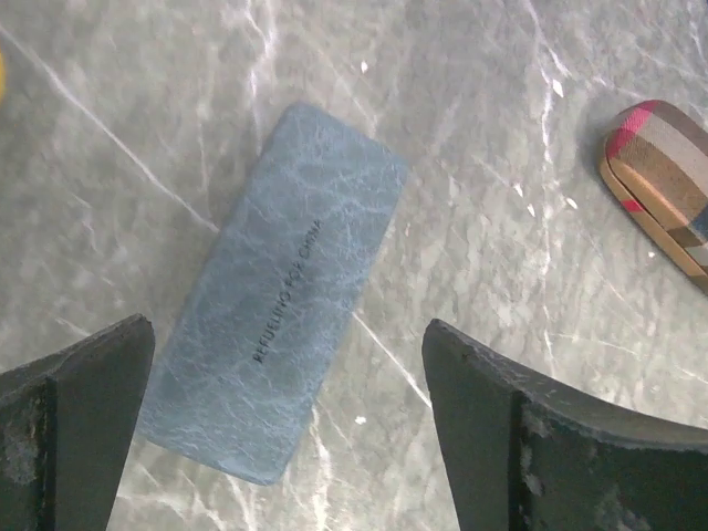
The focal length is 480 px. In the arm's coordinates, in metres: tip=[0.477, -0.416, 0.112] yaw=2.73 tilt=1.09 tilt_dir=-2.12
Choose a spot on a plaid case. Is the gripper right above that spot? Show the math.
Plaid case: at (669, 168)
Where the gripper would land: (258, 332)
Error right in the image ≈ 0.237 m
Error up in the image ≈ 0.100 m
Image right, in the arm's axes = (cos(yaw), sin(yaw)) = (cos(2.73), sin(2.73)) = (-0.916, 0.400)
Image up, in the arm's axes = (-sin(yaw), cos(yaw)) = (-0.400, -0.916)
Move = error right · image right + error up · image up = 0.237 · (-0.916, 0.400) + 0.100 · (-0.400, -0.916) = (-0.257, 0.003) m
Goal = tip + move = (0.477, -0.416) + (-0.257, 0.003) = (0.220, -0.413) m
Distance to move = √((-0.257)² + 0.003²) = 0.257 m
Lined up (within 0.02 m)? 0.257 ≥ 0.02, so no
